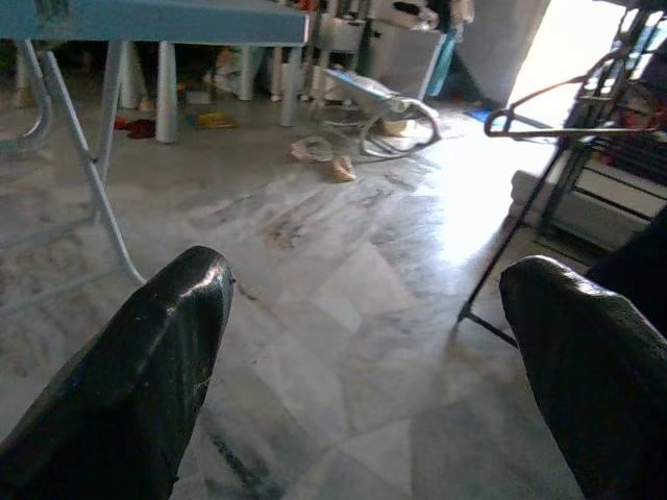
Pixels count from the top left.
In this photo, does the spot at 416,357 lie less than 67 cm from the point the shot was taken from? No
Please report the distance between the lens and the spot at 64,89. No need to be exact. About 80 cm
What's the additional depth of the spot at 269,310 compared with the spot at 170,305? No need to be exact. About 100 cm
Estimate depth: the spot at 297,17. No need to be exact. About 61 cm
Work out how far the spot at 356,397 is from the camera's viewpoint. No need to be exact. About 92 cm
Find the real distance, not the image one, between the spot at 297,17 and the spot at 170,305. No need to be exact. About 64 cm
